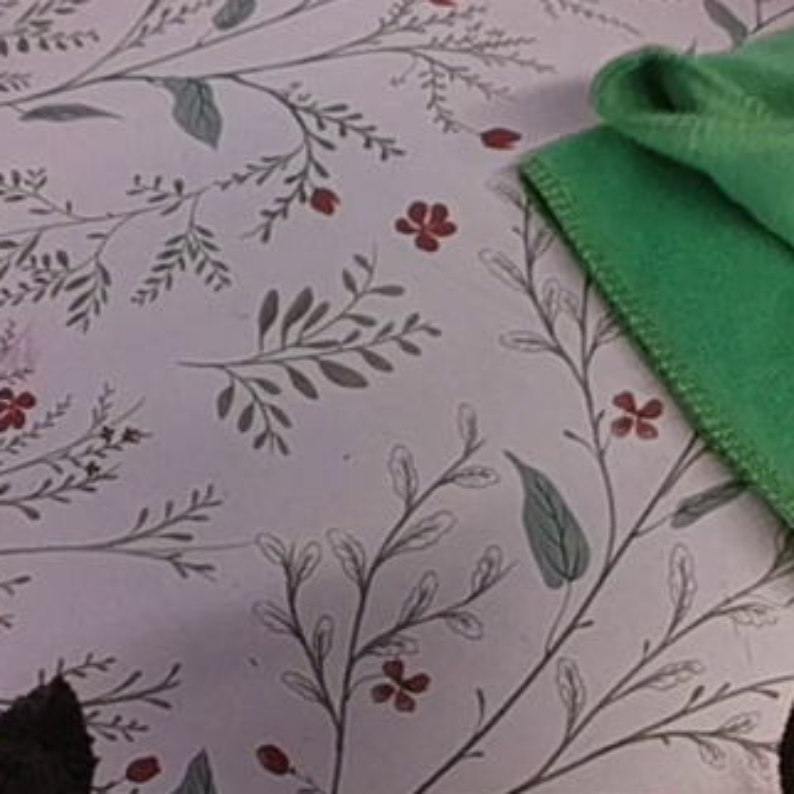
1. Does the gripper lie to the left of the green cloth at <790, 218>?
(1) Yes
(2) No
1
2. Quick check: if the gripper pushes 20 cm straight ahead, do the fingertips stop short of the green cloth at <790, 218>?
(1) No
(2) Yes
1
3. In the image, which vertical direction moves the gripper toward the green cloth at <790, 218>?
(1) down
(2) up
2
